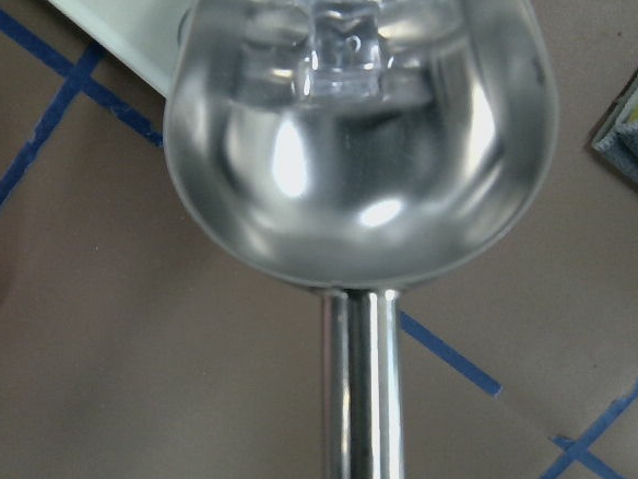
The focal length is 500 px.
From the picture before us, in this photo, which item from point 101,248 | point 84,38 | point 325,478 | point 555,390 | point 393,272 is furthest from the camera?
point 555,390

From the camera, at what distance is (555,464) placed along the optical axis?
1.135 feet

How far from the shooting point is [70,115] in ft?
0.950

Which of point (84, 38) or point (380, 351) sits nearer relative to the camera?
point (380, 351)

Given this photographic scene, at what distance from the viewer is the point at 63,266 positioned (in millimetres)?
307

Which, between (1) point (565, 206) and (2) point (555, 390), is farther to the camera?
(2) point (555, 390)

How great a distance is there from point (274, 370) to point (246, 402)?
3.0 centimetres

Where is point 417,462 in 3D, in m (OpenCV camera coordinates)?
(0.067, 0.151, 0.343)

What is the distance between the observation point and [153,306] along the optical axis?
315 mm

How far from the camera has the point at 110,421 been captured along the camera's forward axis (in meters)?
0.329

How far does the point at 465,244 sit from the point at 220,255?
19.3cm

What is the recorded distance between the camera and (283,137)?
0.416 ft

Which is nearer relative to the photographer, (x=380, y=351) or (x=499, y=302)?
(x=380, y=351)

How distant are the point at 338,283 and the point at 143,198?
219 millimetres

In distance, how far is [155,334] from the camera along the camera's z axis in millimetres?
318

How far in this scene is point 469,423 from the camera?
0.338m

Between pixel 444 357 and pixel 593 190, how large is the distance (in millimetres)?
137

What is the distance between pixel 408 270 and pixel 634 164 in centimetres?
23.3

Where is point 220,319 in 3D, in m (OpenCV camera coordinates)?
(-0.063, 0.051, 0.318)

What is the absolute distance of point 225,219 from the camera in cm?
13.2

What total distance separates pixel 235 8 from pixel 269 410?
0.253 m

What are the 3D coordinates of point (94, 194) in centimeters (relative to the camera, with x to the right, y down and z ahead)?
(-13.4, -2.7, 29.9)

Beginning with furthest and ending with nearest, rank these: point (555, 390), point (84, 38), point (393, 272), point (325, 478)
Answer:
point (555, 390) → point (84, 38) → point (393, 272) → point (325, 478)
